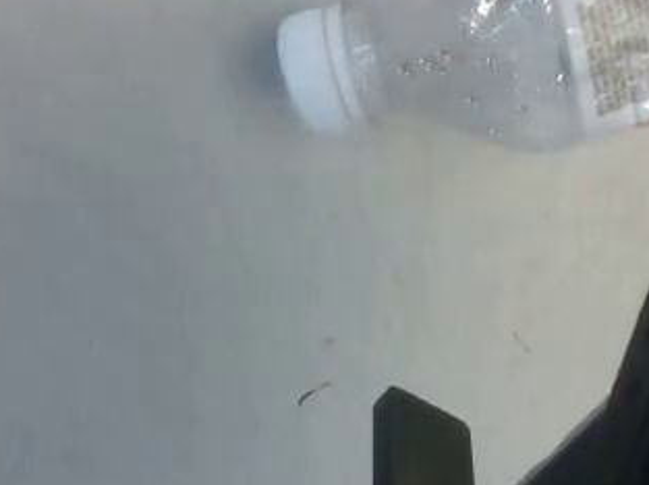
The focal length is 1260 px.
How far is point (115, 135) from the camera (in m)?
0.388
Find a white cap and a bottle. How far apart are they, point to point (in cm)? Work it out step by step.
White cap: pixel (314, 52), depth ≈ 32.7 cm
Bottle: pixel (535, 32), depth ≈ 30.4 cm
Offset across the image ≈ 5.5 cm
Depth offset = 32.7 − 30.4 = 2.3 cm
Distance = √(offset across the image² + depth offset²) = √(5.5² + 2.3²) = 6.0 cm
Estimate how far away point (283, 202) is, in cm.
40.4
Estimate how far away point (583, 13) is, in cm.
30.1
